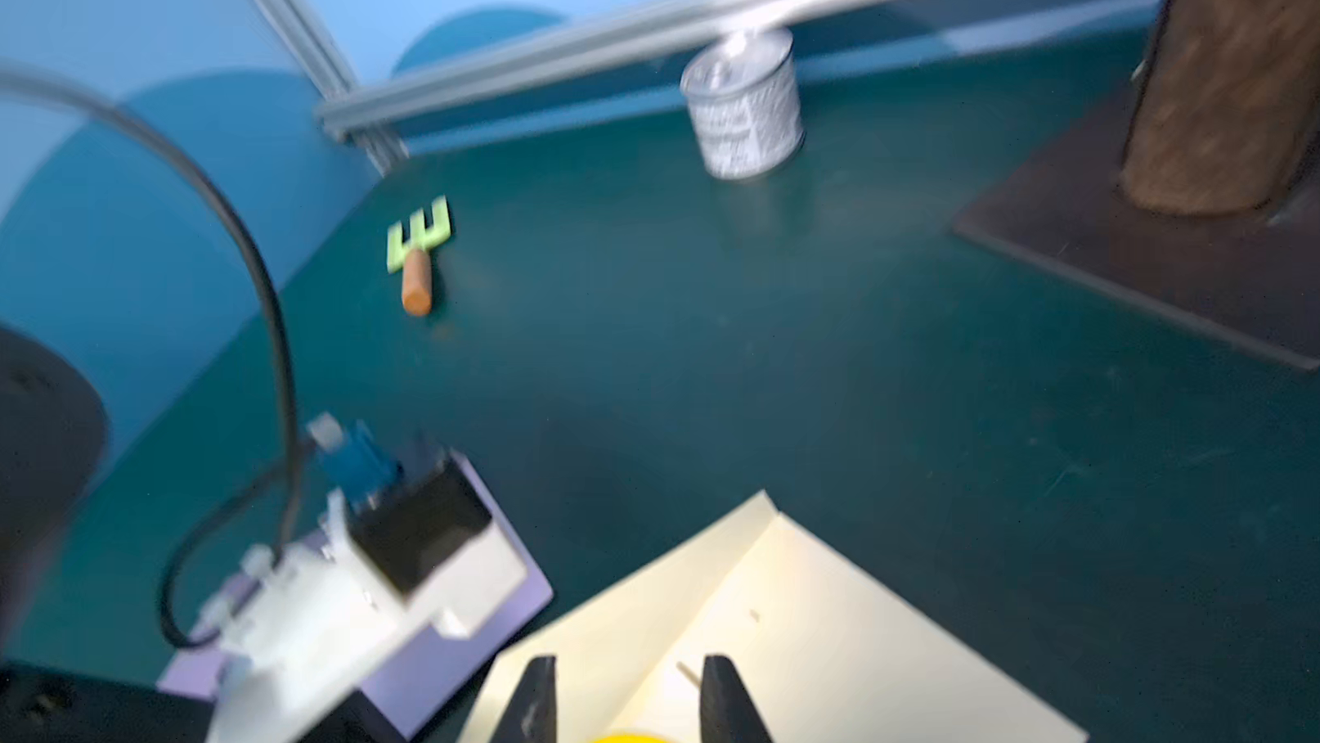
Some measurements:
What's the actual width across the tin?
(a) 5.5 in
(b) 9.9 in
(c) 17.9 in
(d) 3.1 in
d
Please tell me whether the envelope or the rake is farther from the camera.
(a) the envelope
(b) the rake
b
